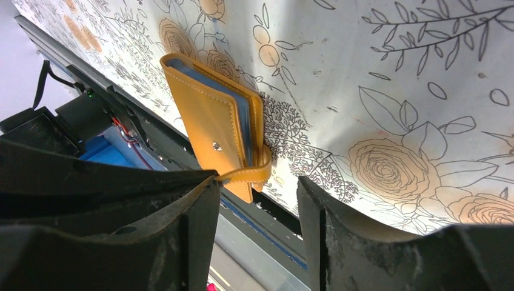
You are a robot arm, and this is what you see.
**Question:** Work out how far left or right the card holder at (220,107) is from the claw. A rough figure will do.
**Answer:** 21 mm left

**Question:** Forward distance along the tool axis, fingertips to the card holder? A rough figure will do.
**Answer:** 30 mm

